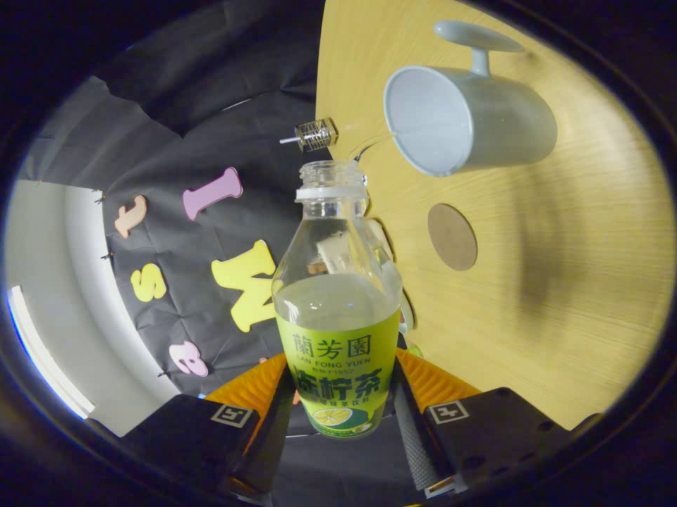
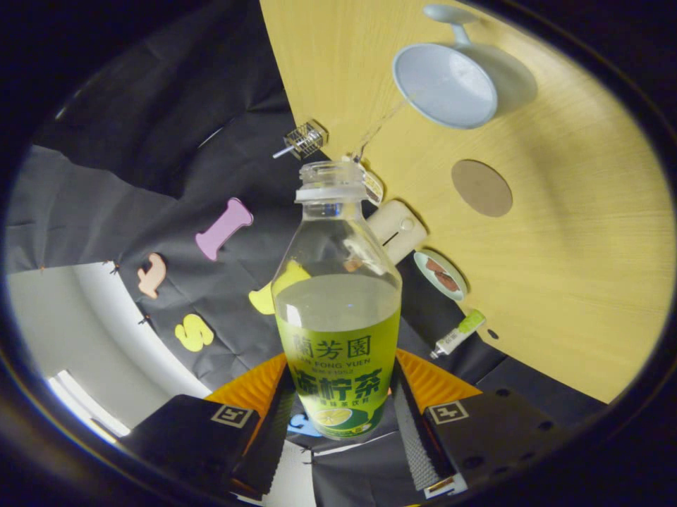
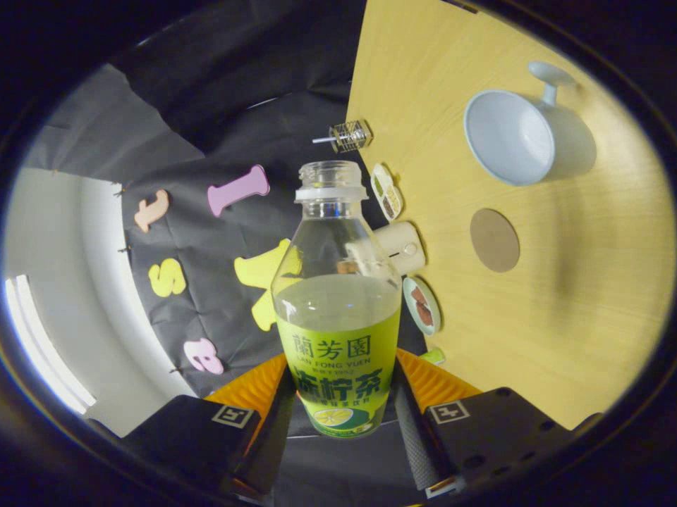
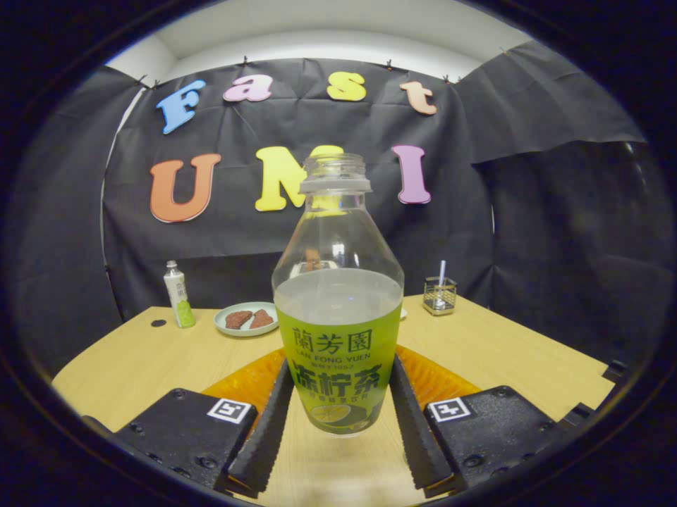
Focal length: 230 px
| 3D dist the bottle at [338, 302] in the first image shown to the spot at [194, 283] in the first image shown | 38.6in. |
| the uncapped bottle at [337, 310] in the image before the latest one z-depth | 3.2in. |
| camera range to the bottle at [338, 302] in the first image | 3.2in. |
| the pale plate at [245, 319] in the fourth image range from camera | 22.1in. |
